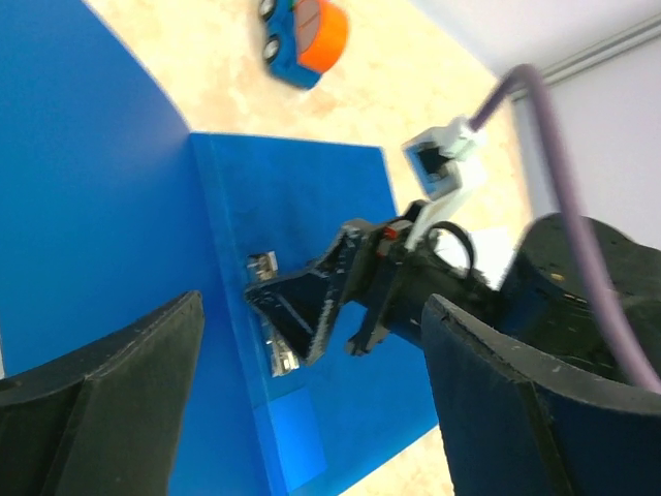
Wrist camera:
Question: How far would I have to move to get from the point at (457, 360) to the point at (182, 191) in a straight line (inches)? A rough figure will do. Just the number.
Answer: 10

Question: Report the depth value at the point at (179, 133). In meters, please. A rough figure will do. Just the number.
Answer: 0.34

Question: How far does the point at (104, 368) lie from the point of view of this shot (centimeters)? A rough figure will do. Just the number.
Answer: 8

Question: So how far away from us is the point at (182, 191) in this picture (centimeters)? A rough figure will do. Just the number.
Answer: 33

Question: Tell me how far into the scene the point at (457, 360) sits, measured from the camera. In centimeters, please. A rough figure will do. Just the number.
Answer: 11

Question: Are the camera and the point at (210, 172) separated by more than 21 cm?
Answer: yes

